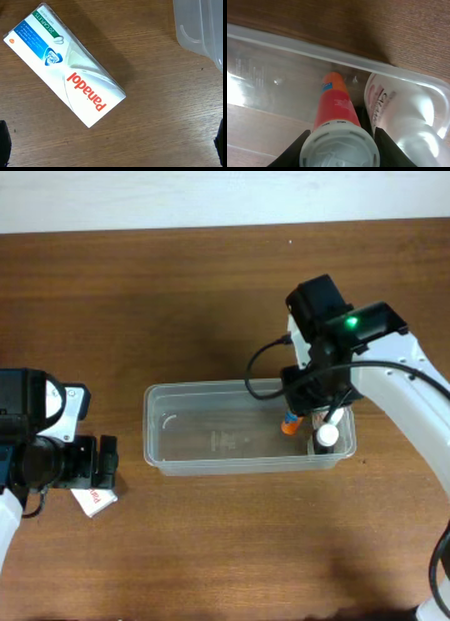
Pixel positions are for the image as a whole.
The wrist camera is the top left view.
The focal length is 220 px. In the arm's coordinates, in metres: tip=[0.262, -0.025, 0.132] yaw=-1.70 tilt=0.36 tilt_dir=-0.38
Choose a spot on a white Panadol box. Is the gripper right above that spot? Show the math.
White Panadol box: pixel (65, 71)
Spot straight below the gripper: (103, 77)
Offset right in the image ≈ -0.036 m
Offset up in the image ≈ 0.007 m
Image right, in the arm's axes = (cos(yaw), sin(yaw)) = (cos(-1.70), sin(-1.70)) = (-0.129, -0.992)
Image up, in the arm's axes = (-sin(yaw), cos(yaw)) = (0.992, -0.129)
Move = offset right × image right + offset up × image up = -0.036 × (-0.129, -0.992) + 0.007 × (0.992, -0.129) = (0.012, 0.035) m
Target = tip + move = (0.262, -0.025) + (0.012, 0.035) = (0.274, 0.010) m
Distance to move = √(0.012² + 0.035²) = 0.037 m
Lined up (within 0.02 m)? 0.037 ≥ 0.02, so no
